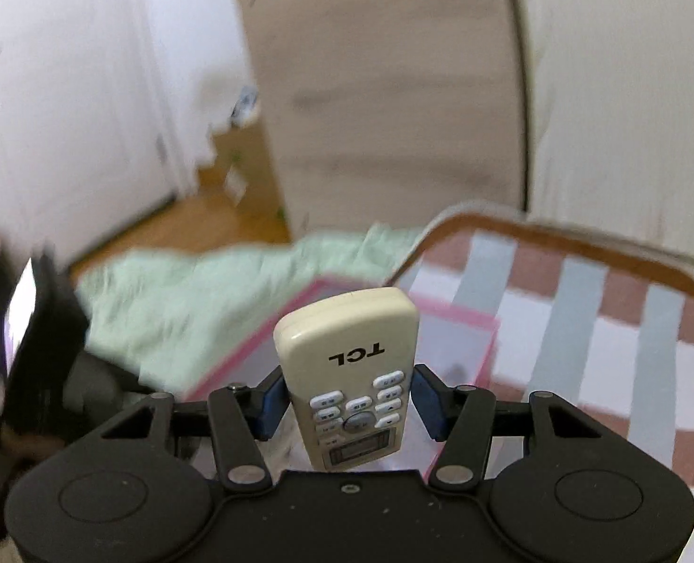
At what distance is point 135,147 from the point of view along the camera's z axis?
109.0 cm

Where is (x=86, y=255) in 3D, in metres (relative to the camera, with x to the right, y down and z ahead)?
(-0.962, -0.104, 1.030)

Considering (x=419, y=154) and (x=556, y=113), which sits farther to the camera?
(x=419, y=154)

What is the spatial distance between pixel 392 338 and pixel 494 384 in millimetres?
296

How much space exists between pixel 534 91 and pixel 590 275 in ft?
0.794

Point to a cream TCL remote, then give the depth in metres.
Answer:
[349, 344], 0.107 metres

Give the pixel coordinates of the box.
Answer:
(453, 318)

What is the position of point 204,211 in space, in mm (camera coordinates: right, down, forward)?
(-481, -237, 1099)

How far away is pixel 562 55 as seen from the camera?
0.870ft

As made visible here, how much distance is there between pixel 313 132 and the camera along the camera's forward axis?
0.537m

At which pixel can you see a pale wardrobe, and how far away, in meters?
(378,85), 0.433 meters

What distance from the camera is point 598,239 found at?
0.361 metres

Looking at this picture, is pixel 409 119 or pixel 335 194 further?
pixel 335 194

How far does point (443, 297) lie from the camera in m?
0.469

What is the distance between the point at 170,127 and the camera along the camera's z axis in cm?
118.2

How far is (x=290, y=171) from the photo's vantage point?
2.019 feet

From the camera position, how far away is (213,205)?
44.37 inches

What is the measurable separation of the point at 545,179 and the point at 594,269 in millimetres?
138

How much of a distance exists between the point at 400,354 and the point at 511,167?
0.386m

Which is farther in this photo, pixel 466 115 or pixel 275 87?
pixel 275 87
